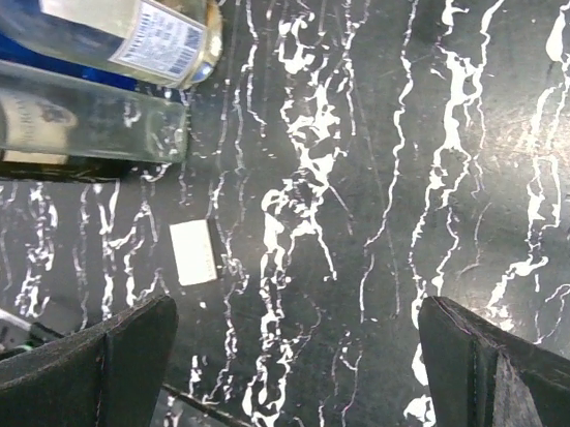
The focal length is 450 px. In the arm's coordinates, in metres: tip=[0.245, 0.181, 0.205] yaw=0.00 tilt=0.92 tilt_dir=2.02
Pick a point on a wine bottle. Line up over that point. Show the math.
Wine bottle: at (148, 40)
Spot straight below the gripper: (438, 259)
Error right in the picture ≈ -0.185 m
Error up in the picture ≈ 0.155 m
Picture right, in the arm's axes = (cos(yaw), sin(yaw)) = (cos(0.00), sin(0.00)) = (1.000, 0.000)
Picture up, in the arm's axes = (-sin(yaw), cos(yaw)) = (0.000, 1.000)
Move = error right × picture right + error up × picture up = -0.185 × (1.000, 0.000) + 0.155 × (0.000, 1.000) = (-0.185, 0.155) m
New position = tip + move = (0.245, 0.181) + (-0.185, 0.155) = (0.060, 0.336) m
Length of the move = √((-0.185)² + 0.155²) = 0.241 m
Lined up to begin with (within 0.02 m)? 0.241 ≥ 0.02, so no
